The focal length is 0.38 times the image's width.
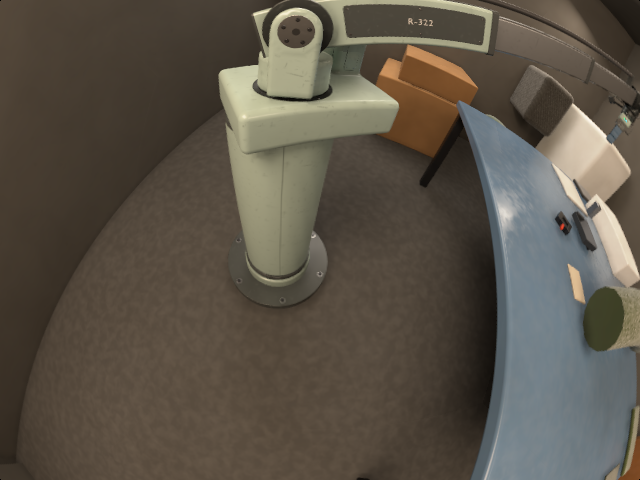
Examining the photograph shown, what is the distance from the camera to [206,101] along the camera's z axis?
1.595 meters

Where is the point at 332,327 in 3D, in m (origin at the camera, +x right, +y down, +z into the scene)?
(0.056, 0.393, 1.031)

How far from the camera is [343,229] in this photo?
132.6cm

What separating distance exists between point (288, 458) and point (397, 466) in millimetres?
491

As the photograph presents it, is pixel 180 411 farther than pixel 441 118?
No

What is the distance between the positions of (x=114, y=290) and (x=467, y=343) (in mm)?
1903

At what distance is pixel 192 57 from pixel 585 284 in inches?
98.80

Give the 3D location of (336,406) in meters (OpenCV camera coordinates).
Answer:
(0.069, 0.699, 0.842)

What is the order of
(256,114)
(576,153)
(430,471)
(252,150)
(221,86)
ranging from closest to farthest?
(256,114)
(252,150)
(221,86)
(430,471)
(576,153)

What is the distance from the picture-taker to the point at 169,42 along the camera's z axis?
921 mm

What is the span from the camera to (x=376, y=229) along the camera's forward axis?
1363 mm

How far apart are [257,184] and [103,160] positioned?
1.180 m

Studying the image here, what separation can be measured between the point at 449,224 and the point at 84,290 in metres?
2.323

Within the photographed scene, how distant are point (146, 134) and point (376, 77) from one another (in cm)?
225.3

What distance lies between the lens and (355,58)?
1.511ft

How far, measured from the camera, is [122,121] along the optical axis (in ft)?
3.058

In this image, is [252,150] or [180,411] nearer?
[252,150]

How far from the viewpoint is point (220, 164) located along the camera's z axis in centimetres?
146.3

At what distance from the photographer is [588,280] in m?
0.524

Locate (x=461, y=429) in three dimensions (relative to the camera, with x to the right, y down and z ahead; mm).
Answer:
(714, 957, 796)

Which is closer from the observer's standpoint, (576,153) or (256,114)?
(256,114)

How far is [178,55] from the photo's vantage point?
3.466ft

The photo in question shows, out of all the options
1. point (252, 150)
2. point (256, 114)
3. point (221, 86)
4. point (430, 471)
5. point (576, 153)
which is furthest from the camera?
point (576, 153)
